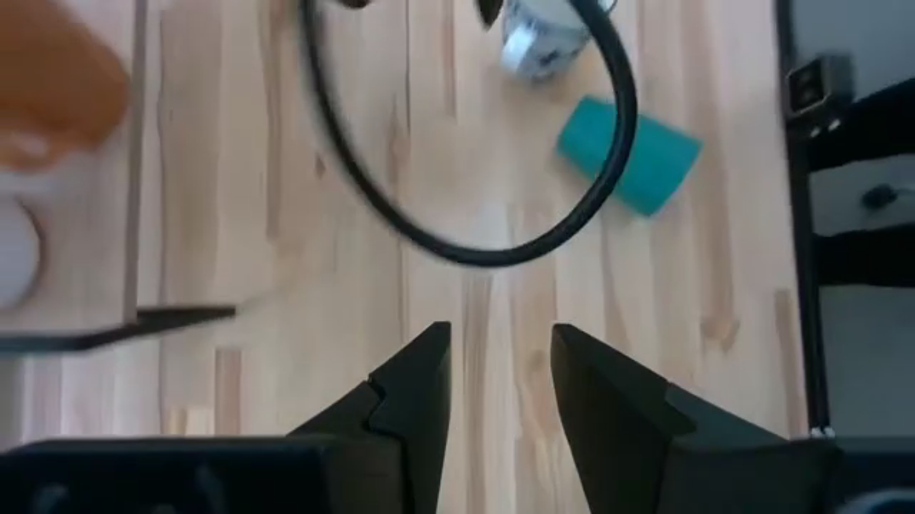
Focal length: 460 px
The correct sideways move for the gripper to line up with the white mug at 545,30 is to the right.
the on-screen vertical direction for getting the green cup at 665,149 to the white mug at 545,30 is up
Horizontal direction the green cup at 665,149 must be moved in the image to align with the gripper: left.
